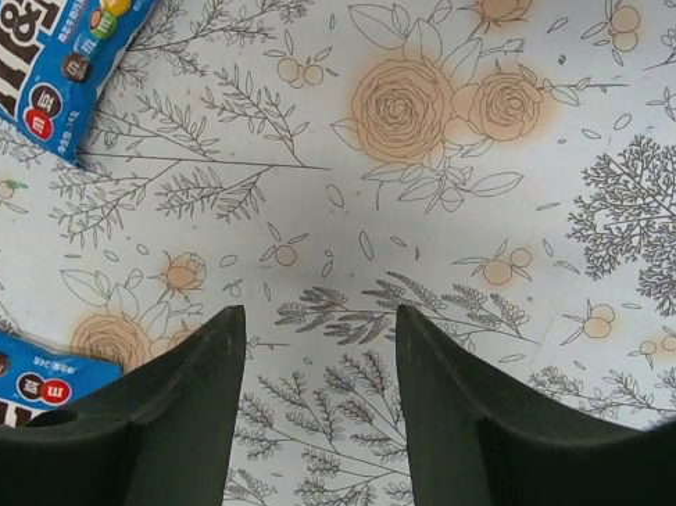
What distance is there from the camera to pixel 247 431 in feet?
0.832

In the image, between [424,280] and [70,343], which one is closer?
[424,280]

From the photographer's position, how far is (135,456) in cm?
6.4

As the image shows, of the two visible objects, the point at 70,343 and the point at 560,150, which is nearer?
the point at 560,150

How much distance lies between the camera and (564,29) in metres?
0.208

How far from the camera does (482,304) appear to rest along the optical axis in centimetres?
23.1

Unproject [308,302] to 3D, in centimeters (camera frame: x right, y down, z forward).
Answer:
(-1.3, 2.2, 23.8)

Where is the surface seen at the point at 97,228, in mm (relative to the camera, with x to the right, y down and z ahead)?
(-108, -11, 241)

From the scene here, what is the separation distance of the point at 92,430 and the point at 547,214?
19.7cm

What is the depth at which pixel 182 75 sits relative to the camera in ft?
0.736

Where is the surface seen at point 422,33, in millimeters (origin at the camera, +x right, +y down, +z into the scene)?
(33, -86, 213)

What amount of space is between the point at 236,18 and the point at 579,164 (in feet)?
0.488

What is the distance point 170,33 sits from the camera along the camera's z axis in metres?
0.221

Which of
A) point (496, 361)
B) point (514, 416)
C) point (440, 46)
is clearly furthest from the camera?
point (496, 361)

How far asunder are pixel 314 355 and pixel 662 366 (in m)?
0.147

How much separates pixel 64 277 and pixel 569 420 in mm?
235

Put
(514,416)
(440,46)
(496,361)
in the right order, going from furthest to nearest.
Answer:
(496,361) → (440,46) → (514,416)

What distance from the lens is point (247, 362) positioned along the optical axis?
0.247 metres

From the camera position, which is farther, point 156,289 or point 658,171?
point 156,289

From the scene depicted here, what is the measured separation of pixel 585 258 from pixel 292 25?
0.496 feet

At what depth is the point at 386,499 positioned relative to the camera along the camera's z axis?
25.4 cm

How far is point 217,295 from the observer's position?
0.242 meters

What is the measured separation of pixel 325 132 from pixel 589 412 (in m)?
0.164
